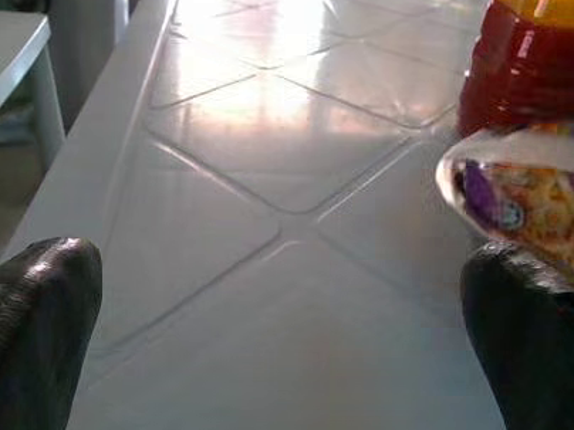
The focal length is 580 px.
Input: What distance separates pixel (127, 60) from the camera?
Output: Around 36.6 cm.
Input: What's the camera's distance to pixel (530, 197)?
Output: Looks like 19.9 cm.
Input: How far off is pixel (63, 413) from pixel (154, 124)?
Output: Around 21.9 cm.
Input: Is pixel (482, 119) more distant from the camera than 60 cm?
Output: no
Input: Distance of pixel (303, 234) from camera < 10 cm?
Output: no
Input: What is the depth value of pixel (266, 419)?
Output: It's roughly 14.2 cm from the lens.
